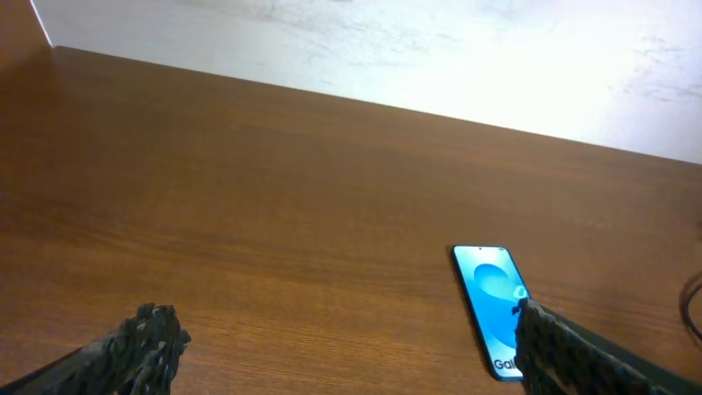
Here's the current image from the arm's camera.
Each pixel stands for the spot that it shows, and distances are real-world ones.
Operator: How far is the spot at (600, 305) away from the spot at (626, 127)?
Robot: 44.5 centimeters.
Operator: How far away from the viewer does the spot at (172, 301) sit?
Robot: 33.4 centimeters.
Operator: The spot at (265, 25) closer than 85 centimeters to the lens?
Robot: Yes.
